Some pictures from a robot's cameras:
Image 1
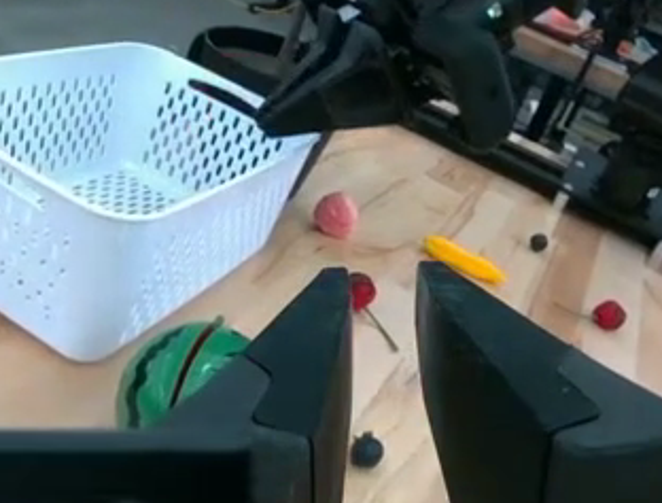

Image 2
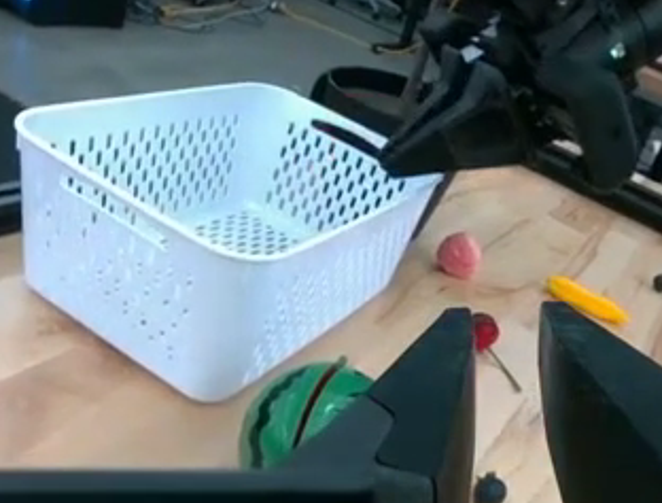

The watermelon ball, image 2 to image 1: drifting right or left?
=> left
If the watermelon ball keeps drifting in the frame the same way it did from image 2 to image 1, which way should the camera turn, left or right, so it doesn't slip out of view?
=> left
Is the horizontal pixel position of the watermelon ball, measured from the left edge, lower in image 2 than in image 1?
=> no
